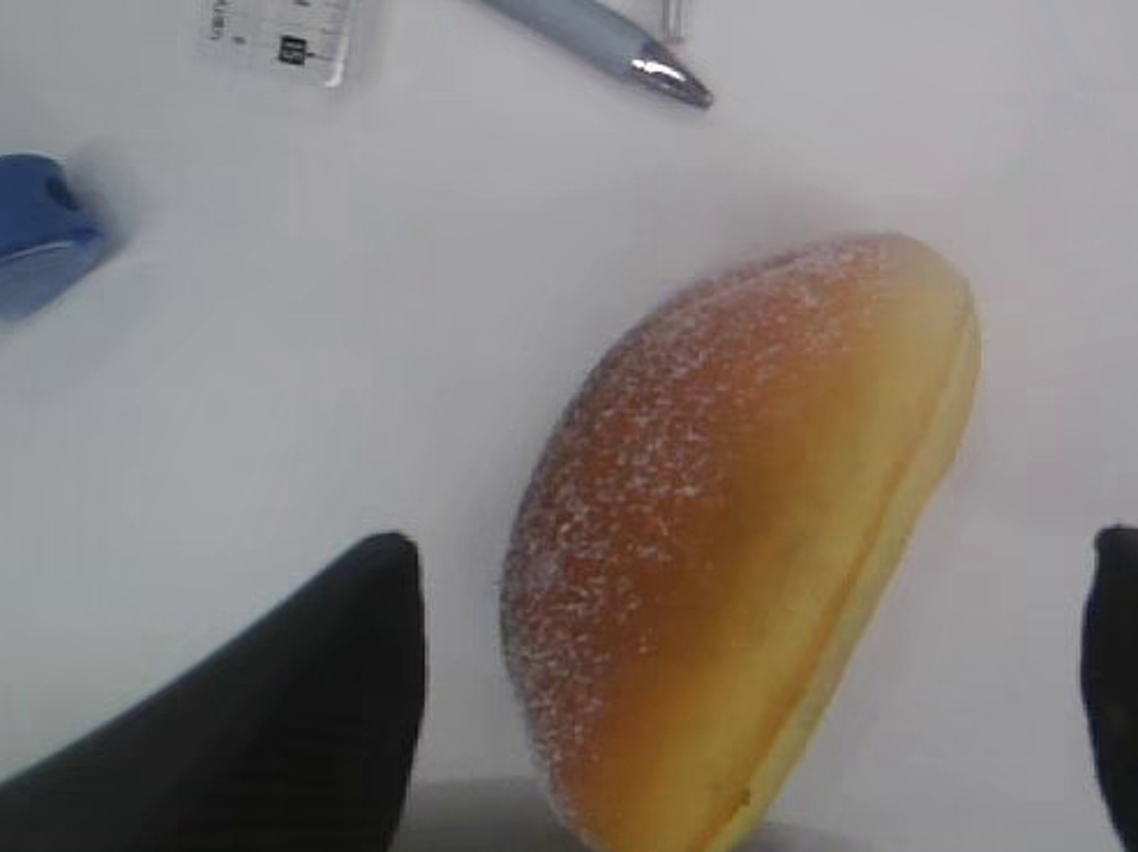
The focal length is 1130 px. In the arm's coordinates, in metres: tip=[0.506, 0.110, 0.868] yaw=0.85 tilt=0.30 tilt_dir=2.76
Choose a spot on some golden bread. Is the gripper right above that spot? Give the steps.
Golden bread: pixel (735, 534)
Spot straight below the gripper: (782, 499)
Error right in the picture ≈ -0.007 m
Error up in the picture ≈ -0.005 m
Picture right, in the arm's axes = (cos(yaw), sin(yaw)) = (cos(0.85), sin(0.85)) = (0.660, 0.751)
Picture up, in the arm's axes = (-sin(yaw), cos(yaw)) = (-0.751, 0.660)
Move = error right * picture right + error up * picture up = -0.007 * (0.660, 0.751) + (-0.005) * (-0.751, 0.660) = (-0.001, -0.009) m
New position = tip + move = (0.506, 0.110) + (-0.001, -0.009) = (0.505, 0.101) m
Distance to move = sqrt((-0.001)^2 + (-0.009)^2) = 0.009 m
Lined up (within 0.02 m)? 0.009 < 0.02, so yes
